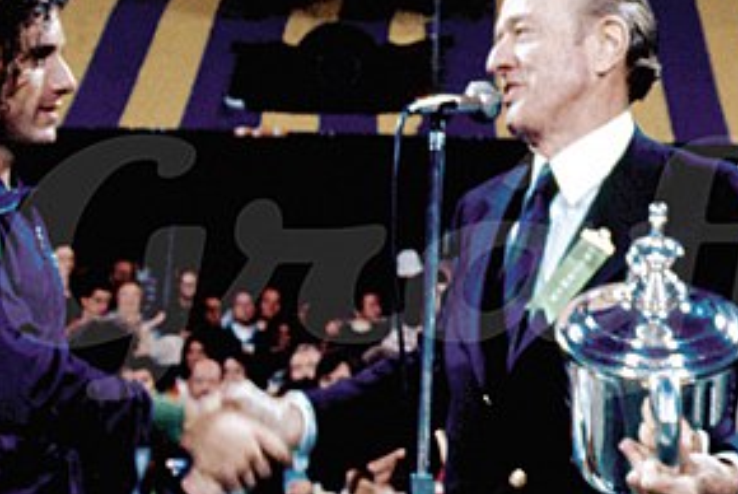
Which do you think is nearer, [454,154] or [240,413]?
[240,413]

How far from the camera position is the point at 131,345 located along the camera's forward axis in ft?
25.3

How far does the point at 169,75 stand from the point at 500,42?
355cm

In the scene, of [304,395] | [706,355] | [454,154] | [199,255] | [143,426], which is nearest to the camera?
[706,355]

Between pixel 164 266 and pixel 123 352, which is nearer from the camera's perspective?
pixel 123 352

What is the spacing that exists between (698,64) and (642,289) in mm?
4263

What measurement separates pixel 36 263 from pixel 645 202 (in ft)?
3.85

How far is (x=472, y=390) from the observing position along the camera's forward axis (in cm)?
255

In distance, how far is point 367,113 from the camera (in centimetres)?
597

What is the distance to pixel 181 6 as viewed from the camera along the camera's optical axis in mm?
6348

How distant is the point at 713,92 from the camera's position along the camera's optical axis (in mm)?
5885

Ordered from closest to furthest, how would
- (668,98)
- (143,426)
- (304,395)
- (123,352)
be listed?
1. (143,426)
2. (304,395)
3. (668,98)
4. (123,352)

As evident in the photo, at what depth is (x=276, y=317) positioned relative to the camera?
9492mm

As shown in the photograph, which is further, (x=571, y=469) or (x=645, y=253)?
(x=571, y=469)

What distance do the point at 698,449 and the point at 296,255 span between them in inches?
388

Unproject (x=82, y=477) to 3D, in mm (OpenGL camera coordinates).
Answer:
(-537, -430, -2418)

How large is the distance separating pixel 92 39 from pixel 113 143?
397 centimetres

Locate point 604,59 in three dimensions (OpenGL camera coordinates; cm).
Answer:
(49, 39, -262)

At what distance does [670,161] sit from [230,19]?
407 centimetres

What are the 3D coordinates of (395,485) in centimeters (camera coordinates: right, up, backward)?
(12, -105, -568)

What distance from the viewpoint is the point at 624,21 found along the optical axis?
2621 mm

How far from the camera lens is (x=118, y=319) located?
8103 mm

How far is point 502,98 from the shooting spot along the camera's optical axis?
2.55 m
